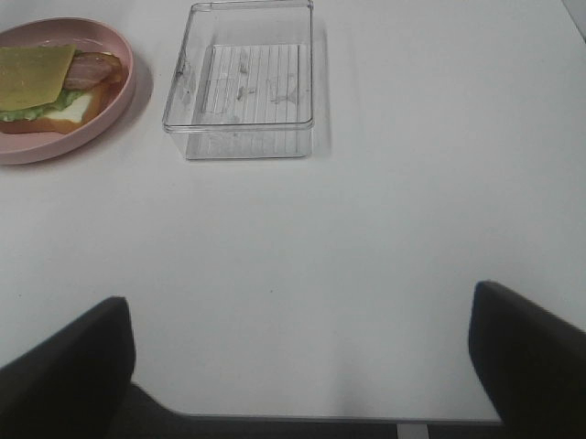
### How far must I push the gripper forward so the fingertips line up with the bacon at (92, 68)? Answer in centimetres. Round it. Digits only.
39

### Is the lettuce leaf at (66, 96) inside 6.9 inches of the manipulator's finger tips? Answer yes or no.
No

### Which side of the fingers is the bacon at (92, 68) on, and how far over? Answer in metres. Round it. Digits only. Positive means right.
-0.19

